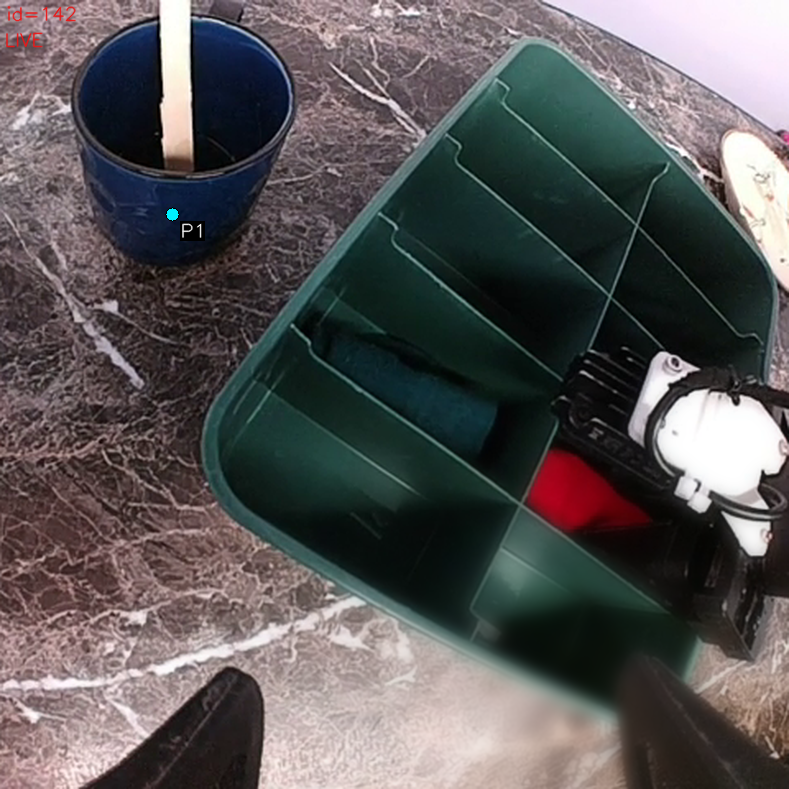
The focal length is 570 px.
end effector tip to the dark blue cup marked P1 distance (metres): 0.19
